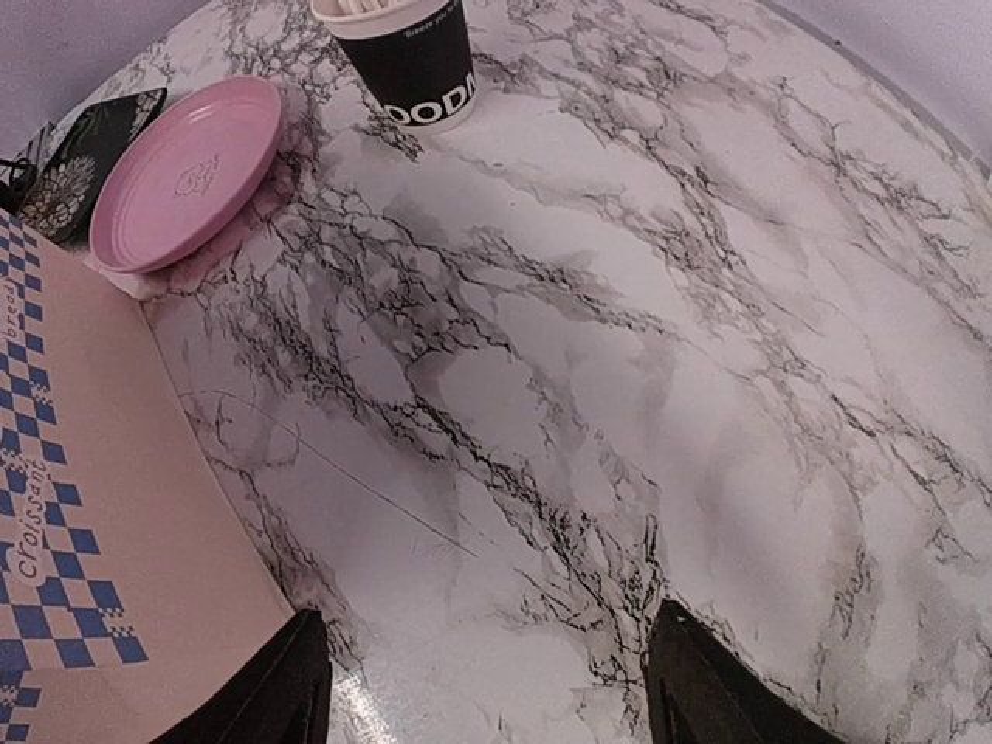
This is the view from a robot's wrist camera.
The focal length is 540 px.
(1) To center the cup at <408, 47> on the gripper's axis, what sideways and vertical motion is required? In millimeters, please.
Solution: 41 to the left, 134 up
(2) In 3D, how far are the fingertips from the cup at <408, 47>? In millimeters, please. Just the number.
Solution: 285
